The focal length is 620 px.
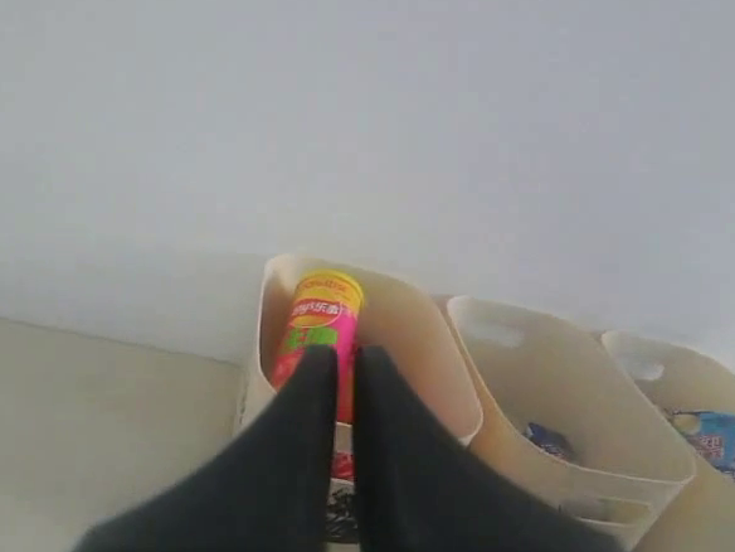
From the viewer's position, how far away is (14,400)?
541 millimetres

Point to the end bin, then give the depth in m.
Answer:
(423, 339), 0.614 m

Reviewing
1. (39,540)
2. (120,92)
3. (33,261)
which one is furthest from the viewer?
(33,261)

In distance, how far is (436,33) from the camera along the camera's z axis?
51.3cm

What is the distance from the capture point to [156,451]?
0.540m

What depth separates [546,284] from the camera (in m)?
0.672

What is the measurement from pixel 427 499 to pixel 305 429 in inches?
0.93

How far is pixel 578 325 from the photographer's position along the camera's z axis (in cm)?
68.6

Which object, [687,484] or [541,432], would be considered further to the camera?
[541,432]

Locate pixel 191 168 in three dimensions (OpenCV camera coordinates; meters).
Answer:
(-0.161, -0.099, 0.563)

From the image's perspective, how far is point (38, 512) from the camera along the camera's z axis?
0.456m

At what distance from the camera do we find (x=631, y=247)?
0.656 meters

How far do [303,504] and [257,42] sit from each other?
50.4 centimetres

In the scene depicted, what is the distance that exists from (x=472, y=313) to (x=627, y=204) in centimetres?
19.0

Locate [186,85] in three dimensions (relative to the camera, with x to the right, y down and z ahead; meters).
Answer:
(-0.155, -0.164, 0.524)

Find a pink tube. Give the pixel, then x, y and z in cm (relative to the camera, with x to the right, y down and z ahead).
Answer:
(317, 334), at (-4.5, 5.2, 55.6)

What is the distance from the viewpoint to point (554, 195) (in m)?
0.612

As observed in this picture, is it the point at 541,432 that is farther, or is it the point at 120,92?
the point at 541,432

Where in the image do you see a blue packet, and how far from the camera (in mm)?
(725, 441), 670 mm

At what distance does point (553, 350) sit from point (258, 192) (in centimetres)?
36.7
